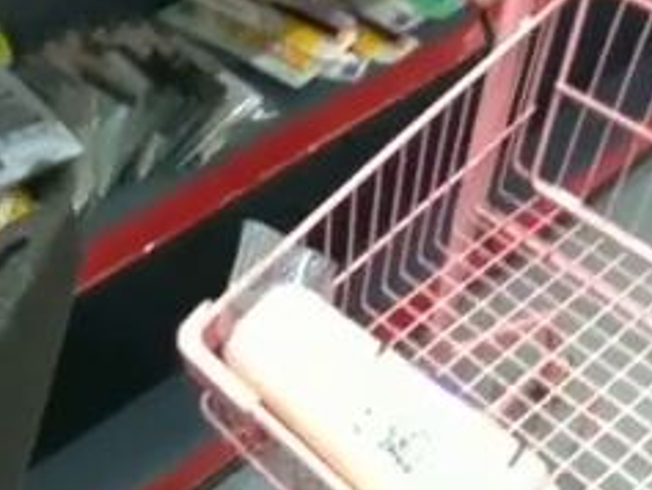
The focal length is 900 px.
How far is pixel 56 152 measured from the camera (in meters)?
0.89

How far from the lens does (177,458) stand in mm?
1203

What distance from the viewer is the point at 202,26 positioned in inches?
44.28

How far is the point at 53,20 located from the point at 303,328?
70.3cm

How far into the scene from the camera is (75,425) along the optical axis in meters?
1.21

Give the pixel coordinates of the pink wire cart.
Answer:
(573, 17)

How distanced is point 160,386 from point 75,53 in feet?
1.54

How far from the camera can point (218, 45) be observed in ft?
3.60

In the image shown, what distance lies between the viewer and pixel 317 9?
1134 millimetres

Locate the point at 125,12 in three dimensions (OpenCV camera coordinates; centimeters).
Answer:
(-25.4, -28.8, 113.8)

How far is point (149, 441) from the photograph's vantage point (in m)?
1.22

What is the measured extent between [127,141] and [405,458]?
1.935 ft

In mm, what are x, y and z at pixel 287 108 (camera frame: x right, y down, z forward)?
(-46, -152, 1032)

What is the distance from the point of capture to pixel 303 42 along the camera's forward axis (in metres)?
1.09

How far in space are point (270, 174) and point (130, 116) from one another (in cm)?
16.7

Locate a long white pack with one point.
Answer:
(394,430)
